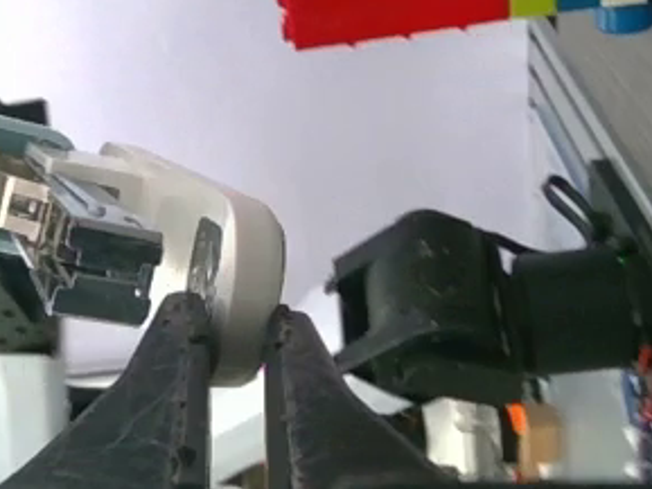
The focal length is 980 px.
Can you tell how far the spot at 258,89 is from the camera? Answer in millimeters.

~751 millimeters

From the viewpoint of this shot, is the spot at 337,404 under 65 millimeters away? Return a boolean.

false

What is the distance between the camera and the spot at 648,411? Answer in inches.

~19.7 inches

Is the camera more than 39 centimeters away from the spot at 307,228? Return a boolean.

true

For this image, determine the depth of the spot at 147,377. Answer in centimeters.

~10.8 centimeters

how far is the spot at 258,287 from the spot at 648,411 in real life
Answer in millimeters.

~417 millimeters

